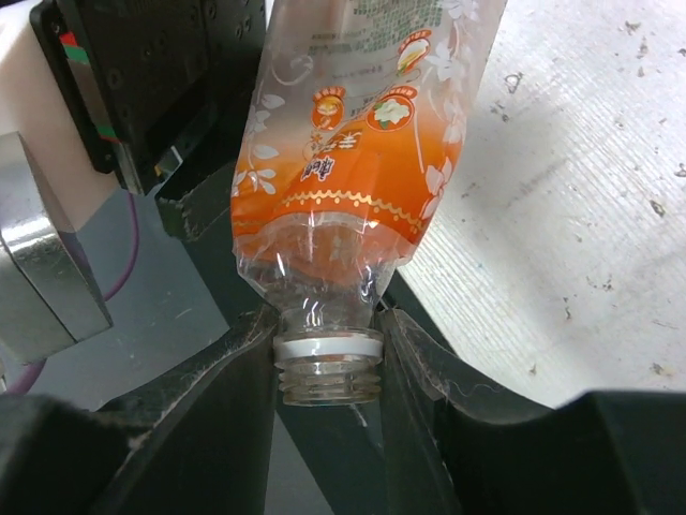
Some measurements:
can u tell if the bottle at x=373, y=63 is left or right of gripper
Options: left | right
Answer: right
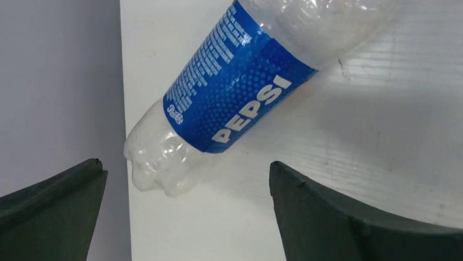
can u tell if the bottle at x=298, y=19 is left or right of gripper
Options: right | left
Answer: right
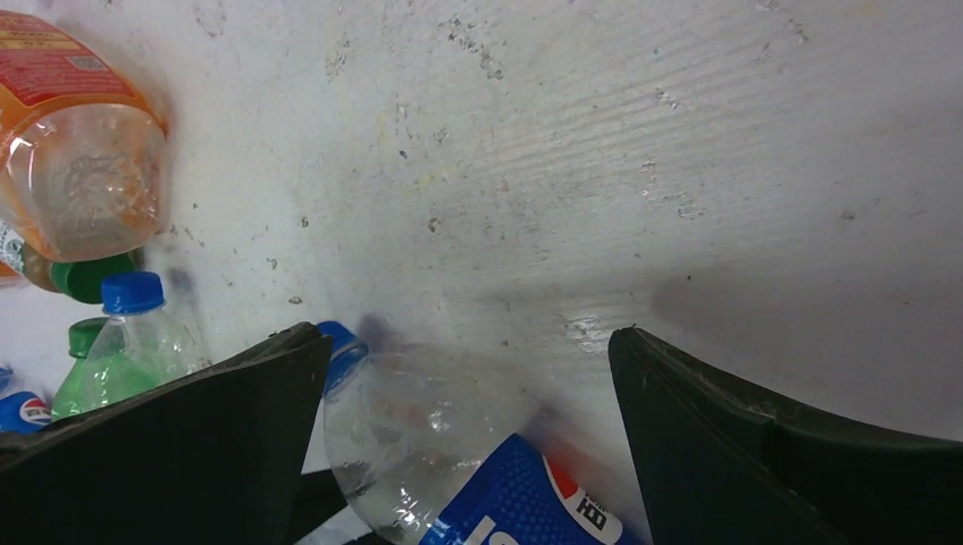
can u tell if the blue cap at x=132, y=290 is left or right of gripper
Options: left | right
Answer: left
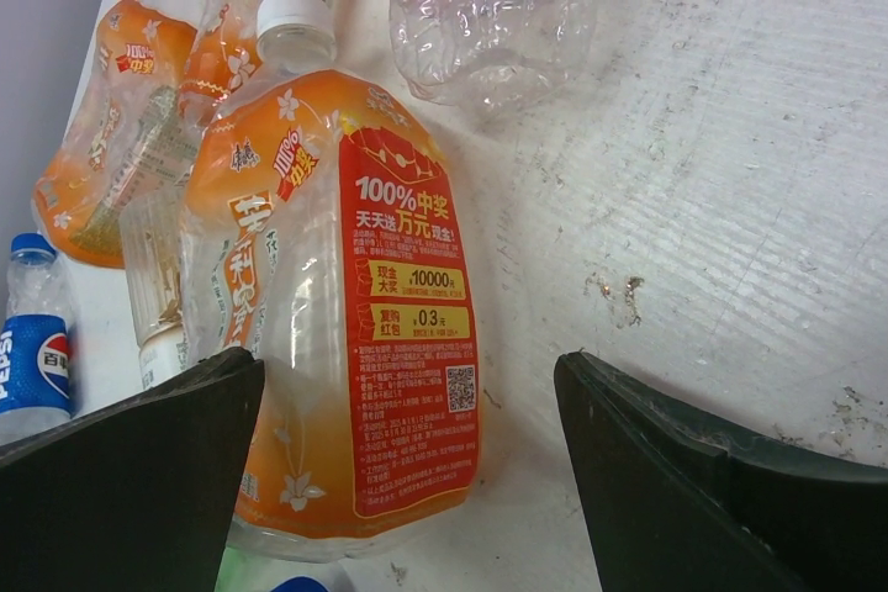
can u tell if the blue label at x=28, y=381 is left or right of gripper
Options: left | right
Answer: left
